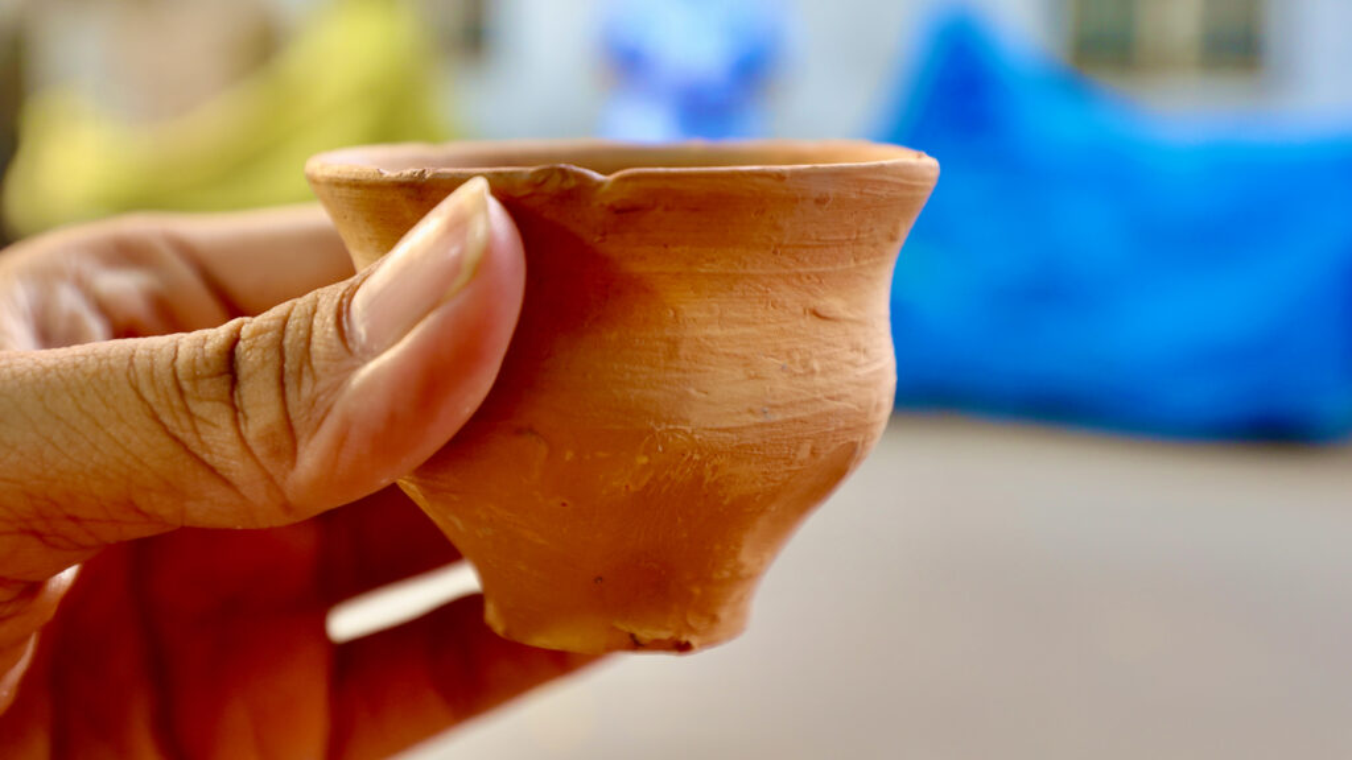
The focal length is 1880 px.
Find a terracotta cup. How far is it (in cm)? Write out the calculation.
Position in the image: (654, 370)
Edge pixels: (528, 640), (755, 143)
Apparent size = √((755 - 528)² + (640 - 143)²) = 546 px
Physical size ≈ 5.5 cm
Depth = focal length × physical size / apparent size = 1880 × 5.5 / 546 = 18.9 cm
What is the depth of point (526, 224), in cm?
18.0
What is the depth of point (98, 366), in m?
0.188
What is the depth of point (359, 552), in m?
0.270
